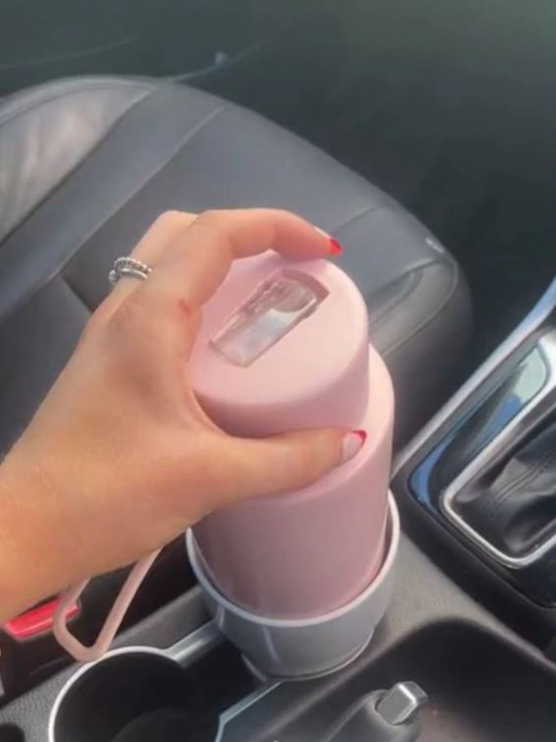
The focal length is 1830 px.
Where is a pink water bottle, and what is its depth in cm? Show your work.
Location: (281, 390)
Edge pixels: (284, 259), (299, 672)
Span in pixels = √((299 - 284)² + (672 - 259)²) = 413 px
Physical span ≈ 17.6 cm
Depth = focal length · physical span / span in pixels = 1830 · 17.6 / 413 = 78.0 cm
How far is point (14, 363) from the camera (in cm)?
113.9
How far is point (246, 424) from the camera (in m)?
0.741
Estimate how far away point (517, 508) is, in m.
0.974
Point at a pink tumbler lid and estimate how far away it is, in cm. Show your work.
Location: (283, 348)
Edge pixels: (221, 426), (344, 273)
Span in pixels = √((344 - 221)² + (426 - 273)²) = 196 px
Physical span ≈ 8.1 cm
Depth = focal length · physical span / span in pixels = 1830 · 8.1 / 196 = 75.6 cm
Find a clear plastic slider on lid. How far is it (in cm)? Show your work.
Location: (267, 317)
Edge pixels: (221, 354), (314, 282)
Span in pixels = √((314 - 221)² + (354 - 282)²) = 118 px
Physical span ≈ 5.0 cm
Depth = focal length · physical span / span in pixels = 1830 · 5.0 / 118 = 77.5 cm
